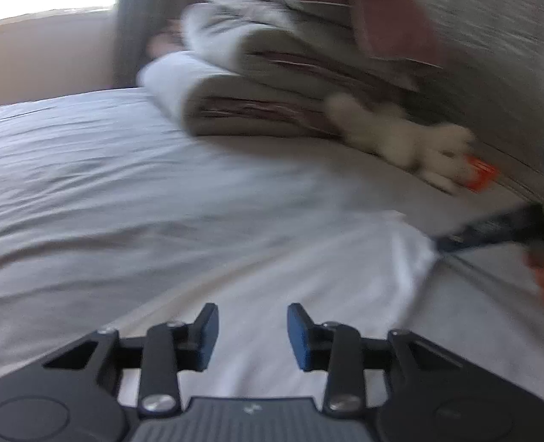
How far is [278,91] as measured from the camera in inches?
24.82

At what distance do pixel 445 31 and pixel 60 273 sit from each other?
106.7 centimetres

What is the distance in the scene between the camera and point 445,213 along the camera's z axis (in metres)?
0.444

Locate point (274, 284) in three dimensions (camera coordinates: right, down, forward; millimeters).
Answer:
(2, 52, 261)

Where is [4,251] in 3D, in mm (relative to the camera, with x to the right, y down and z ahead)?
(-254, 27, 224)

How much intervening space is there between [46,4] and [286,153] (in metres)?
2.318

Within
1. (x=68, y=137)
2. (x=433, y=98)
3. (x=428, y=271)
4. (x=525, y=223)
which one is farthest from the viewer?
(x=433, y=98)

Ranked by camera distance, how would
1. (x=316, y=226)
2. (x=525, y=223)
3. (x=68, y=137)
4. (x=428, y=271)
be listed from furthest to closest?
(x=68, y=137) > (x=316, y=226) > (x=428, y=271) > (x=525, y=223)

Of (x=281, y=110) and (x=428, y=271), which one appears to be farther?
(x=281, y=110)

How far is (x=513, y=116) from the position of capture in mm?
605

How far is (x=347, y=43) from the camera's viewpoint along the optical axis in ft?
1.812

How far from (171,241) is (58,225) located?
128 mm

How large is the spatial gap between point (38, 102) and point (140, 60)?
1180 mm

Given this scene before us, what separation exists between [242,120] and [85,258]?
45.9 centimetres

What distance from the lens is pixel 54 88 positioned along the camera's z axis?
1.664 metres

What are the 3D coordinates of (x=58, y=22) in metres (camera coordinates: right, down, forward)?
(-1.412, -1.378, 1.479)

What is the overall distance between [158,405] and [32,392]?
1.23 inches

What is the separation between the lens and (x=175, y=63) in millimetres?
738

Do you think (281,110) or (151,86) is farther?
(151,86)

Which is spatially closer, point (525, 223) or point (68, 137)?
point (525, 223)

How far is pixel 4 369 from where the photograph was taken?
5.23 inches

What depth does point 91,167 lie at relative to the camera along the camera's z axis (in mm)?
416

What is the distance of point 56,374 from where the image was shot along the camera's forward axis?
0.189ft
